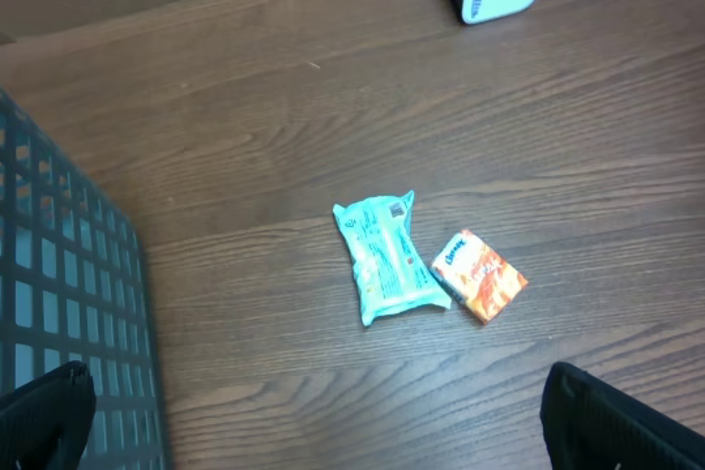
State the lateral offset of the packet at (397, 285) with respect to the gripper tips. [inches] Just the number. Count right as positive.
3.1
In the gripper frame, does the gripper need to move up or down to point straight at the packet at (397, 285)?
down
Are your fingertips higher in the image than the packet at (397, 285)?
no
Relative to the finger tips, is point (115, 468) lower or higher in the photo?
lower
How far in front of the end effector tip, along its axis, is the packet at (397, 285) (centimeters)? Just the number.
26.2
